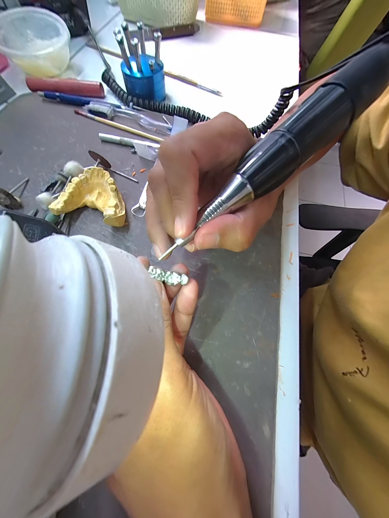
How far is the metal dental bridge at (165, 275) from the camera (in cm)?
12.1
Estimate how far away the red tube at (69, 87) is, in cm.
27.9
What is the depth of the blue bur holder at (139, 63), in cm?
26.0
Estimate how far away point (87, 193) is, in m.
0.180
